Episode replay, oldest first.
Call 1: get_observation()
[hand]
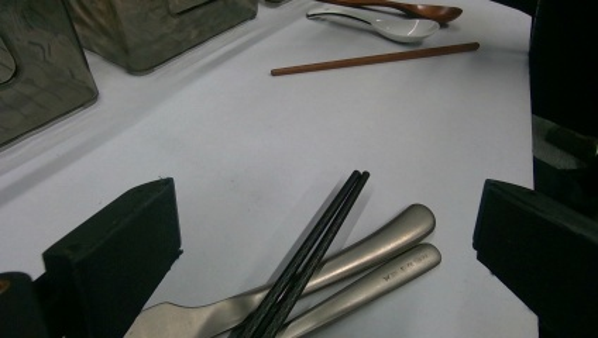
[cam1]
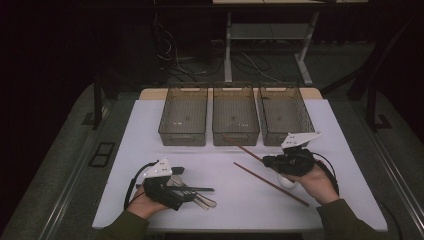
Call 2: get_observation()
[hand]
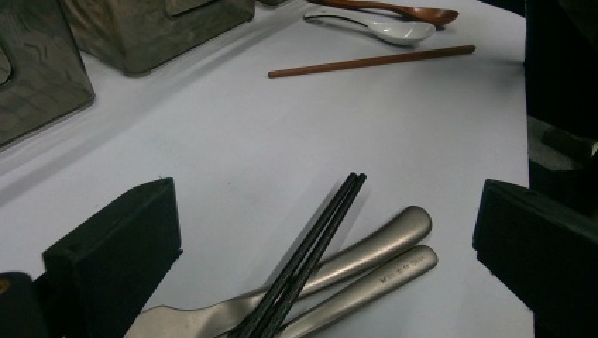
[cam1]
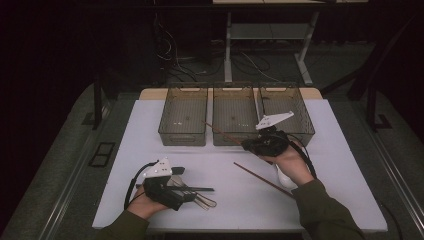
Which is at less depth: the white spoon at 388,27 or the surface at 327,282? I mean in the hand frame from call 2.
the surface at 327,282

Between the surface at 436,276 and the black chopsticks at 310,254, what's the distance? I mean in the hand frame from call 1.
~65 mm

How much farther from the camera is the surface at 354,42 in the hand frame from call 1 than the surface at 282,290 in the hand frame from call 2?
176 mm

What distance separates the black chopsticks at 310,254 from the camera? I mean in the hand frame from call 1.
~139 mm

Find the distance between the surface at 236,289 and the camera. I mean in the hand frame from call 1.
~131 mm

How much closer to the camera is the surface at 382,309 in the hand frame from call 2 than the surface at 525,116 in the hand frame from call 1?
130 mm

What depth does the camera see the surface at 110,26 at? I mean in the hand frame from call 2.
~187 mm

